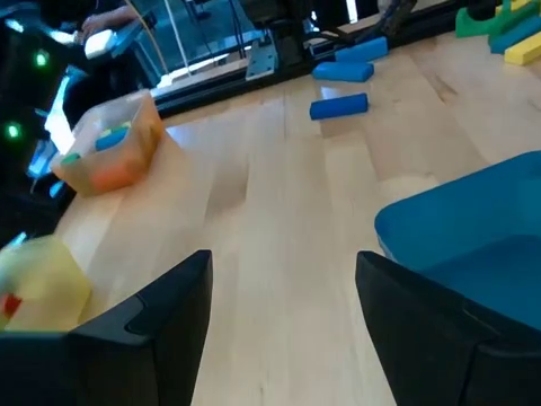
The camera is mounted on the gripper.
how far is the hand from the orange tray located at x=109, y=152 at the finger tips
(Unit: inches) Roughly is fine. Leave out the unit.
=> 17
